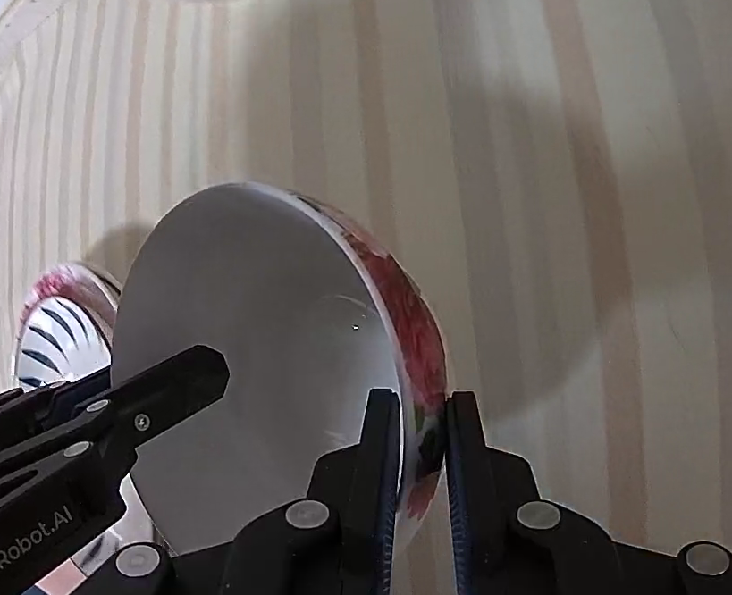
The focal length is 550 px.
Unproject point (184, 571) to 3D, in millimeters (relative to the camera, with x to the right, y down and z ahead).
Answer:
(-26, 38, 67)

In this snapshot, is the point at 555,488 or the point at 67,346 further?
the point at 67,346

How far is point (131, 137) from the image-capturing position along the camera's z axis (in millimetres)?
311

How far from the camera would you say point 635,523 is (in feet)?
0.535

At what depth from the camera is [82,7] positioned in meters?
0.367

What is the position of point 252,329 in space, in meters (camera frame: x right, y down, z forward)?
(-0.036, 0.010, 0.169)

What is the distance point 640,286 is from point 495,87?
89mm

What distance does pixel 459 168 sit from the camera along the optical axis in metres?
0.197

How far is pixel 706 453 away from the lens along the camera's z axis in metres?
0.151

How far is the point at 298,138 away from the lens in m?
0.237

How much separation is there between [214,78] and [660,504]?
28.4 cm

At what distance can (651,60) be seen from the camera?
0.515 feet

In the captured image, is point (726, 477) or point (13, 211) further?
point (13, 211)

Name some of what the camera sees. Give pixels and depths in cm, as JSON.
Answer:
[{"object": "striped tabletop", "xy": [692, 196], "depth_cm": 15.2}]

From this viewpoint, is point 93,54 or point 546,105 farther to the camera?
point 93,54

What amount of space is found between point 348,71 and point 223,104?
7.8 centimetres

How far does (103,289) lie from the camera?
27.8cm

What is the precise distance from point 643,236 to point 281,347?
0.122 m
